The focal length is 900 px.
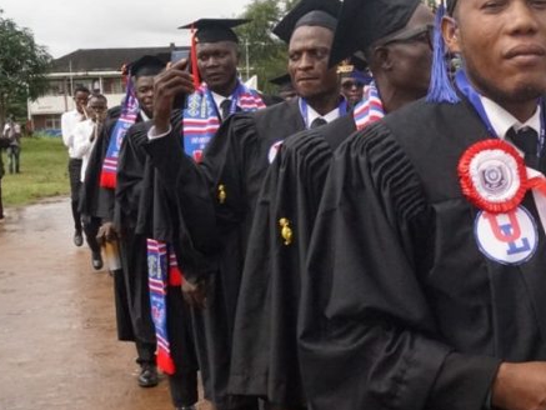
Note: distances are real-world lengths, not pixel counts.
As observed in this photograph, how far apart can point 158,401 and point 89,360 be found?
1.30 metres

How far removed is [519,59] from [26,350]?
6.32 metres

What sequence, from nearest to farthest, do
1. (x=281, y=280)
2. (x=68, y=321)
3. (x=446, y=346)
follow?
(x=446, y=346)
(x=281, y=280)
(x=68, y=321)

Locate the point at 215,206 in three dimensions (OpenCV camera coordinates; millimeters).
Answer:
(-269, 8, 4397)

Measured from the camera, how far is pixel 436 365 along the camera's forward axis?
6.55 feet

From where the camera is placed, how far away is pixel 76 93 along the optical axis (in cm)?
1350

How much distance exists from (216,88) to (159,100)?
1378 mm

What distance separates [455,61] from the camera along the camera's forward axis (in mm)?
3038

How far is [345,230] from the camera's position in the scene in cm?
223

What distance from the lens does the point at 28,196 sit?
68.2ft

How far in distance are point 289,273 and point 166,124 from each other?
162 cm

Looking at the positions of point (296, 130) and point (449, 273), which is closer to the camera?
point (449, 273)

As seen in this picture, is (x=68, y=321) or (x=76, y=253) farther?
(x=76, y=253)

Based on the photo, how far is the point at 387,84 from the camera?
11.3 feet

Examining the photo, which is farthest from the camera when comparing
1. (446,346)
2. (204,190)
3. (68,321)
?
(68,321)

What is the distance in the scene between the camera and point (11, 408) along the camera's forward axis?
20.6ft

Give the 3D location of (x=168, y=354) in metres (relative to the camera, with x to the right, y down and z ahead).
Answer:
(-0.60, 0.88, 5.42)

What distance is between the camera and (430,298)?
7.00 ft

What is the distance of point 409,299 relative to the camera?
209cm

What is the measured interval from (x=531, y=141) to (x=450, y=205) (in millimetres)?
338

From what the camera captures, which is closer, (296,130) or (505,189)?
(505,189)

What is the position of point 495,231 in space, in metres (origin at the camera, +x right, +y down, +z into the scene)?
(0.53, 0.06, 2.09)

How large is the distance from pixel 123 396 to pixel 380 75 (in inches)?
145
